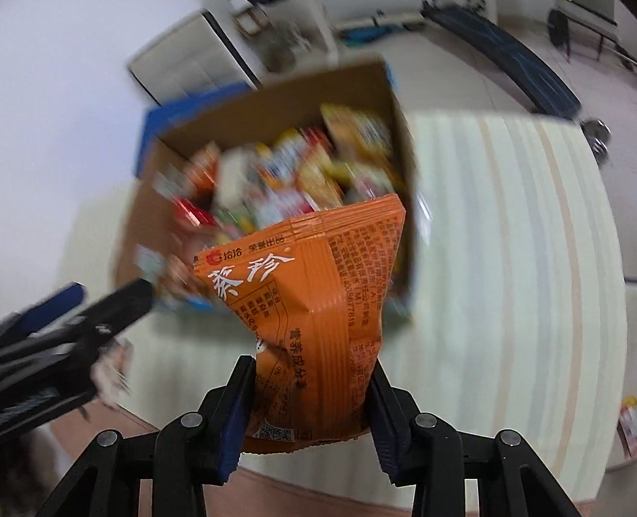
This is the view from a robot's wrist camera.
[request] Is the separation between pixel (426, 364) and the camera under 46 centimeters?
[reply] yes
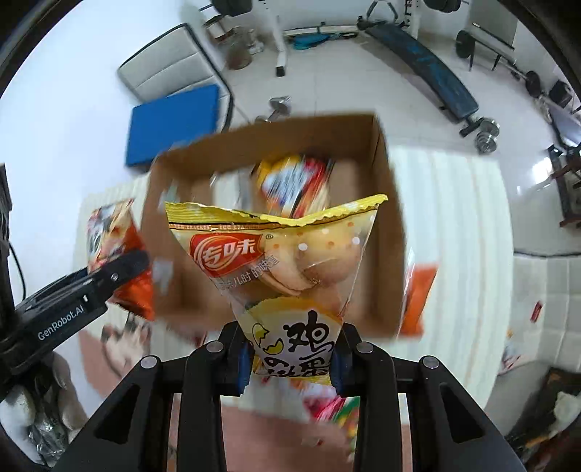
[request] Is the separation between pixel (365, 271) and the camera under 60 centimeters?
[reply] yes
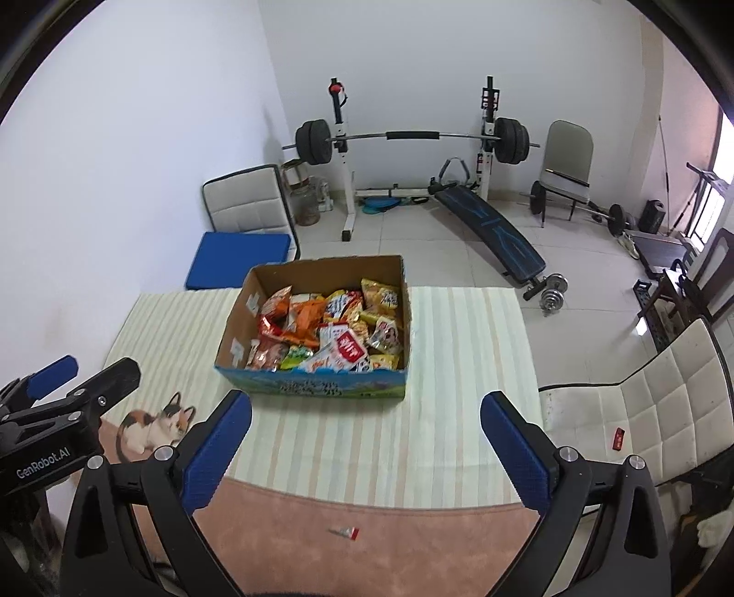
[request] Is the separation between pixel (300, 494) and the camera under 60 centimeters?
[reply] yes
